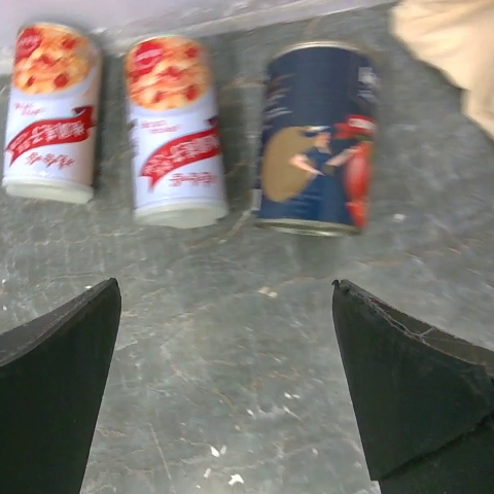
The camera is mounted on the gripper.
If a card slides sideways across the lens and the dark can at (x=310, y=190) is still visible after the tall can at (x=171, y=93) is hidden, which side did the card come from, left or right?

left

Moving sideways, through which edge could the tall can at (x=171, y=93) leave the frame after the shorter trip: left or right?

left

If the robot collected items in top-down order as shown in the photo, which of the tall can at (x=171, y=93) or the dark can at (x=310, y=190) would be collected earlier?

the tall can

